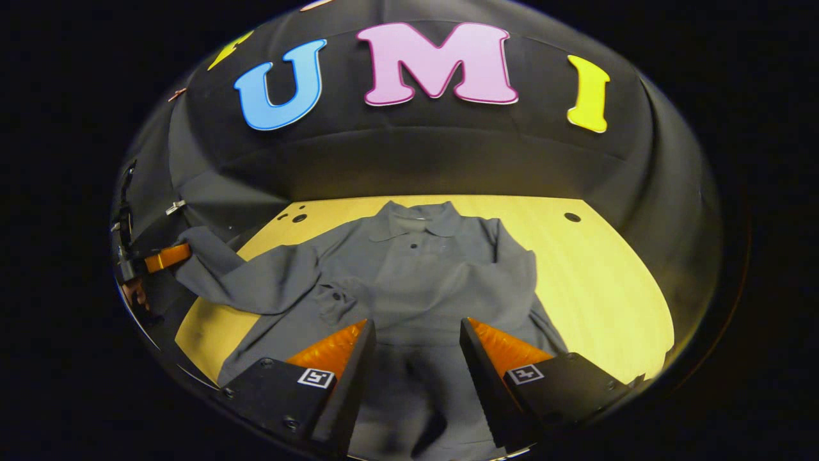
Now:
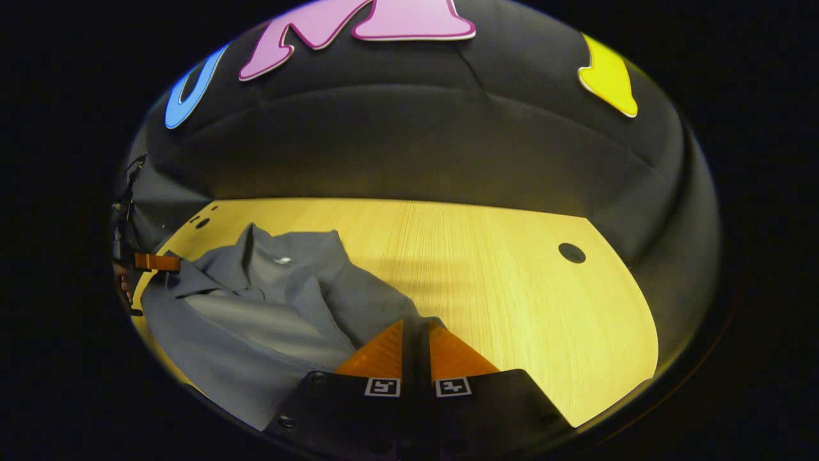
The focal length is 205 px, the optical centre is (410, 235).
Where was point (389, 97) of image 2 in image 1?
[473, 136]
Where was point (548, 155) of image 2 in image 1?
[551, 163]
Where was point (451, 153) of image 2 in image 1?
[501, 166]
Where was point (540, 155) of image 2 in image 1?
[547, 164]
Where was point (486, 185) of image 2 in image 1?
[519, 182]
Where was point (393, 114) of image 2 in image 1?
[473, 145]
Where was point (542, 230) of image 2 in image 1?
[553, 206]
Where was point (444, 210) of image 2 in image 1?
[498, 198]
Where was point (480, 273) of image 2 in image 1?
[526, 225]
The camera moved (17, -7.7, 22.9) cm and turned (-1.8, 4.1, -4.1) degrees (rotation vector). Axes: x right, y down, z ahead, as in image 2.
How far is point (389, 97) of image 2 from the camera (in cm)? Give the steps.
In image 1: (473, 136)
Lens distortion: too large to triangulate
Depth by eye ≈ 21.0 cm
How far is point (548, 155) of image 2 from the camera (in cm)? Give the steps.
In image 1: (551, 163)
Lens distortion: too large to triangulate
Depth by eye ≈ 25.1 cm
